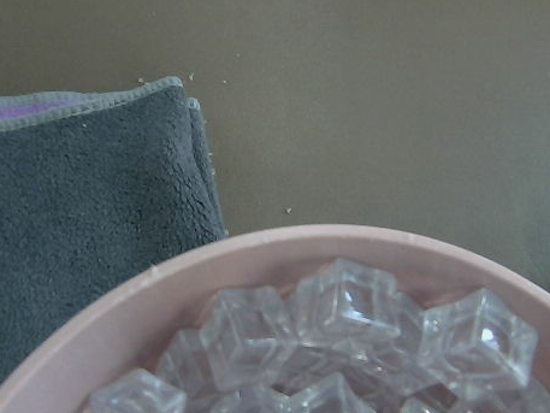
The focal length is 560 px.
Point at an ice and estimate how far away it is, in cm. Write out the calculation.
Position in the image: (247, 332)
Edge pixels: (237, 289), (257, 383)
Size in the image = √((257 - 237)² + (383 - 289)²) = 96 px
Actual size ≈ 2.9 cm
Depth = focal length × actual size / size in the image = 560 × 2.9 / 96 = 16.9 cm
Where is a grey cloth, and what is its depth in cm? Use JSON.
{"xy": [23, 217], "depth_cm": 22.1}
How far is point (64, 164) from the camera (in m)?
0.230
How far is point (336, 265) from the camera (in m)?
0.158
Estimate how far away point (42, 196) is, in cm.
22.5
